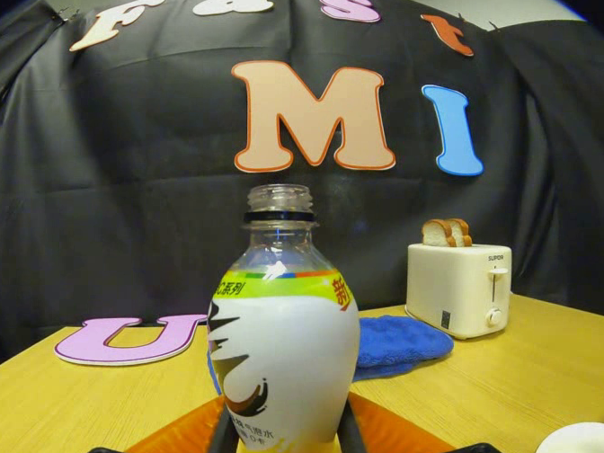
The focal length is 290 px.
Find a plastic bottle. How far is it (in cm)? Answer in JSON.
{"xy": [283, 306], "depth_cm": 9.0}
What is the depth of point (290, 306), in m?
0.090
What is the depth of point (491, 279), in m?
0.374
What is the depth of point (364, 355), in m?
0.321
